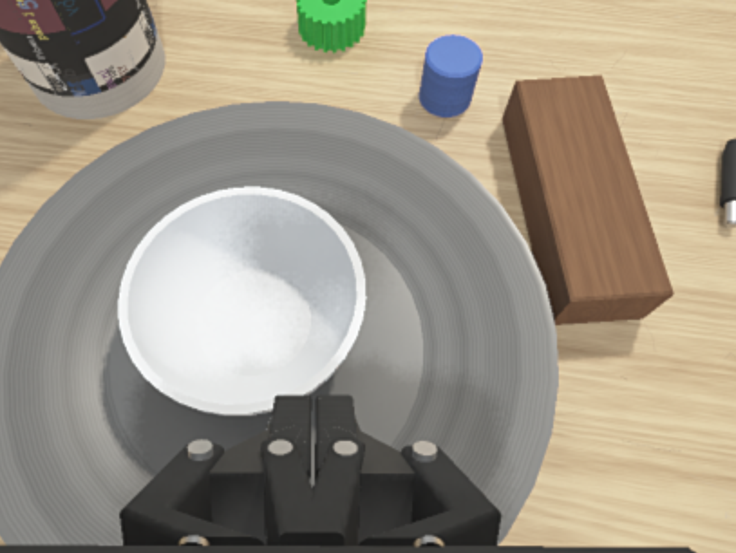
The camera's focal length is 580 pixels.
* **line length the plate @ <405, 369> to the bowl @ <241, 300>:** 69 millimetres
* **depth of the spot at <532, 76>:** 290 millimetres
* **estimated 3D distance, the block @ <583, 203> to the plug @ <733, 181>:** 78 millimetres
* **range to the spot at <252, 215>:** 222 millimetres
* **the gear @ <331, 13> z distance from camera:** 280 millimetres
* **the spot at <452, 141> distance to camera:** 271 millimetres
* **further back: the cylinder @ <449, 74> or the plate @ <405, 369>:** the cylinder
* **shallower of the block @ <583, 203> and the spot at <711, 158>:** the block @ <583, 203>
